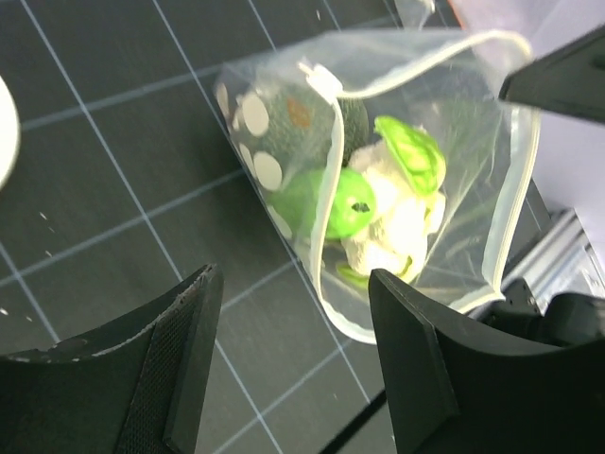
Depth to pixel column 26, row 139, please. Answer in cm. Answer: 30.1 cm
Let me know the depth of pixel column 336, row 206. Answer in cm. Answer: 21.7 cm
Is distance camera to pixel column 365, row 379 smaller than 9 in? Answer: no
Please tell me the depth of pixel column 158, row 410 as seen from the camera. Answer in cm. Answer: 8.2 cm
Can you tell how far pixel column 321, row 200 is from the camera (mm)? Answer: 192 mm
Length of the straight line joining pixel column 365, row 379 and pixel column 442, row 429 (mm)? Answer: 362 mm
